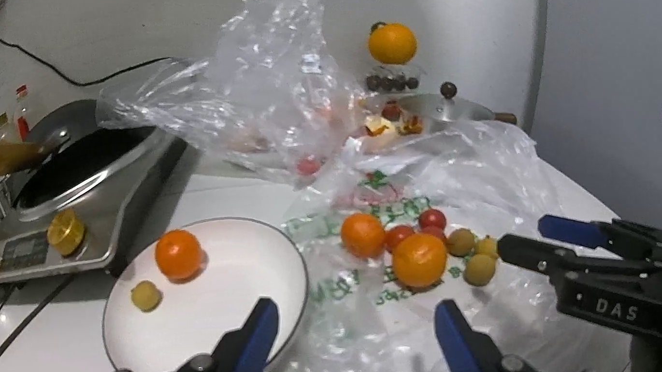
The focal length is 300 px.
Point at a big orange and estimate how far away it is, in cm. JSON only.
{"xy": [421, 254], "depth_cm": 21.9}
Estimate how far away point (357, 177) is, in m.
0.301
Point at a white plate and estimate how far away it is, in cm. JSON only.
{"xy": [254, 261], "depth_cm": 25.0}
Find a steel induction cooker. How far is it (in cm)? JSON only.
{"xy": [104, 180], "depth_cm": 24.5}
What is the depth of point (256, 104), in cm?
32.6
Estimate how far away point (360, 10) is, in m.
0.527
